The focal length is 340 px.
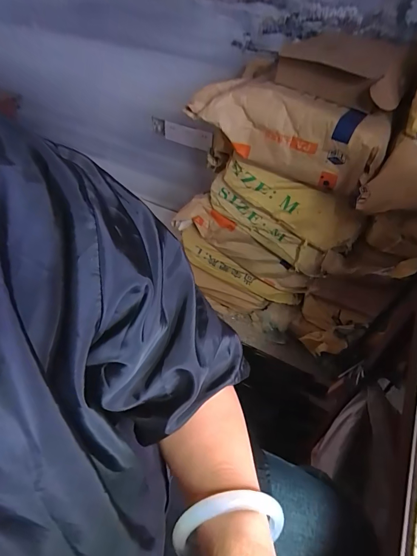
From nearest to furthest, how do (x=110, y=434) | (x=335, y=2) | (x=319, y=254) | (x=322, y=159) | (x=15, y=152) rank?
1. (x=15, y=152)
2. (x=110, y=434)
3. (x=322, y=159)
4. (x=319, y=254)
5. (x=335, y=2)

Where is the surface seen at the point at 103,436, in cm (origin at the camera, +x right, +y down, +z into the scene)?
(-6.9, 10.5, 22.3)

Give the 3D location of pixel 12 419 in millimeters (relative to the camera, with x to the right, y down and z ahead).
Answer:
(-95, 68, 164)

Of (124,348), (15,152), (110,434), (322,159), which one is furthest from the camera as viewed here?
(322,159)

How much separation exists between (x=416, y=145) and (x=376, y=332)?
0.503 meters

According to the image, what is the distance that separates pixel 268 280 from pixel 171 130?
96.4 centimetres

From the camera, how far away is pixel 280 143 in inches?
35.38

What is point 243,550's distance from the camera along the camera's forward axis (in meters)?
0.177

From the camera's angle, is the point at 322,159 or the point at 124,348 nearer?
the point at 124,348

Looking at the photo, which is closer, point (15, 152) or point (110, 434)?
point (15, 152)

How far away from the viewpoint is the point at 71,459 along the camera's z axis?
0.185 m

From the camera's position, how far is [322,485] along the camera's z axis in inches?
16.82

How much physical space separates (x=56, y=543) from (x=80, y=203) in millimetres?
191

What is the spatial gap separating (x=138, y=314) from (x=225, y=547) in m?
0.133

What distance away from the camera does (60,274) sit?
0.187 meters

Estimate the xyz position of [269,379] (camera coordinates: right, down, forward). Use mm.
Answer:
(224, 374, 1246)

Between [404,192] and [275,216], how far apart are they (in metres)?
0.380

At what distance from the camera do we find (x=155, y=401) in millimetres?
262

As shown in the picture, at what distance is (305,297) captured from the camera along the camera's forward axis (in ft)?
4.109

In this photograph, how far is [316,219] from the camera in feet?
3.330

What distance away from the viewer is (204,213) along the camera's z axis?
1278mm

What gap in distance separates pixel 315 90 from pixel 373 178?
0.961ft

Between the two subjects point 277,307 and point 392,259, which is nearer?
point 392,259
